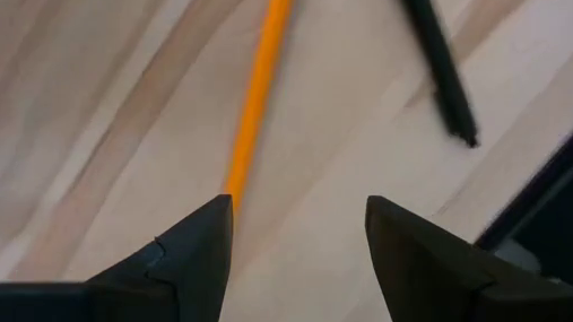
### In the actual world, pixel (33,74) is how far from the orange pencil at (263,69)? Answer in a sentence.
The distance is about 0.075 m.

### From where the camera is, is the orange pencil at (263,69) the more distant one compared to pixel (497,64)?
nope

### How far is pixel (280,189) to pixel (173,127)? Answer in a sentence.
My estimate is 0.058 m.

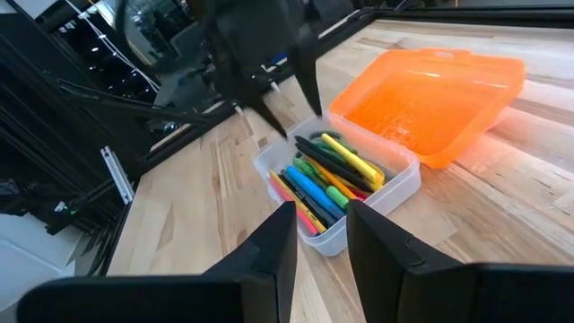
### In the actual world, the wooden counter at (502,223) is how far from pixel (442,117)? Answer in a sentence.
The distance is about 0.147 m.

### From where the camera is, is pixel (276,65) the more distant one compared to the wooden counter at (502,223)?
yep

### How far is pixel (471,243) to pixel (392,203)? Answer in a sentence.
My estimate is 0.071 m.

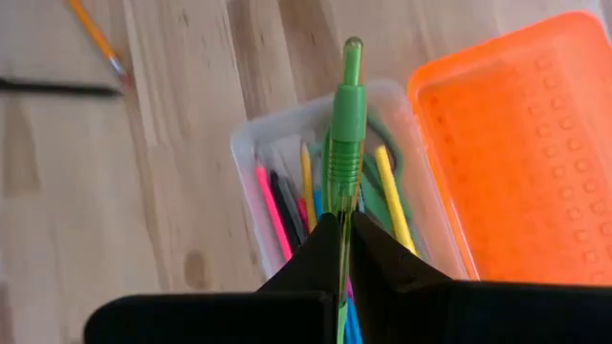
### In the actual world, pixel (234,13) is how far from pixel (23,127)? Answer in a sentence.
The distance is about 0.203 m.

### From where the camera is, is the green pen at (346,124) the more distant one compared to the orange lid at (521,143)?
nope

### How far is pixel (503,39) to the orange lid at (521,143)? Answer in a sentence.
My estimate is 0.081 m.

